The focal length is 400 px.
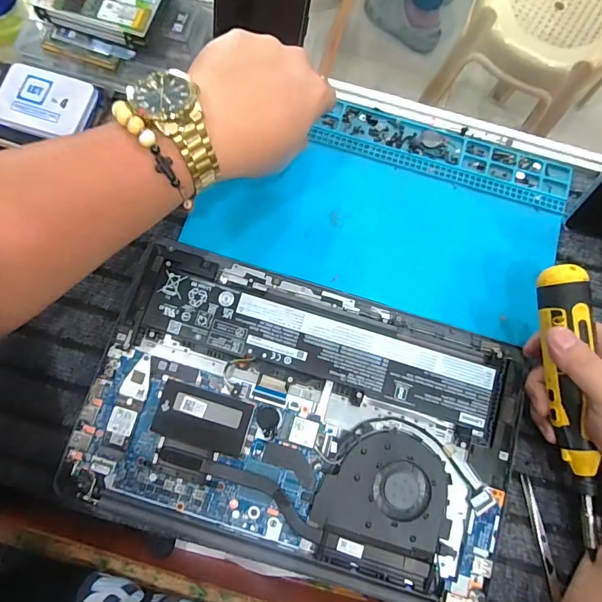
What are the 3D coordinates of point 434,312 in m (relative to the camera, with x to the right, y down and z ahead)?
(0.126, 0.013, 0.392)

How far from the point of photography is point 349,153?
1.373 ft

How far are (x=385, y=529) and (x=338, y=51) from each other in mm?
1484

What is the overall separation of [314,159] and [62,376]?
0.313 meters

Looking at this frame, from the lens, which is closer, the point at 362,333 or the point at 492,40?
the point at 362,333

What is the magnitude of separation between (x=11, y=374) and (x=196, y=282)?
18.4 cm

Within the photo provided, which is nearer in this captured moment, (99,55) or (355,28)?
(99,55)

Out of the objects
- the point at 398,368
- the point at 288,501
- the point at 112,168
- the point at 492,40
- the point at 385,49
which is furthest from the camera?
the point at 385,49

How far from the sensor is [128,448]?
319mm

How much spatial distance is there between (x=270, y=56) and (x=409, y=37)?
1.458m

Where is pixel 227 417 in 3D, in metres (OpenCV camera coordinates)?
(-0.062, 0.098, 0.329)

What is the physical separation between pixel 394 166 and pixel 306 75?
15.2cm

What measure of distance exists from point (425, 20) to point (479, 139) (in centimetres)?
128.2

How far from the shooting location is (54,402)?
340 millimetres

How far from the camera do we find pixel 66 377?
0.346 m

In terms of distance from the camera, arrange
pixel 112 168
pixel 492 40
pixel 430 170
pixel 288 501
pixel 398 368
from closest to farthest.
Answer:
pixel 112 168 < pixel 288 501 < pixel 398 368 < pixel 430 170 < pixel 492 40

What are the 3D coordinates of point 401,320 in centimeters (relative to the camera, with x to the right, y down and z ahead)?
(8.9, 1.9, 36.7)

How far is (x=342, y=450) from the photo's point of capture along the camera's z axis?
33.2cm

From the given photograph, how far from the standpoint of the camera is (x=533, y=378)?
0.353m

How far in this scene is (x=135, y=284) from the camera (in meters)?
0.357

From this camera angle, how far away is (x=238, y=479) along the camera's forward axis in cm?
32.0

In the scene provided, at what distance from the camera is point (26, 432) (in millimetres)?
331
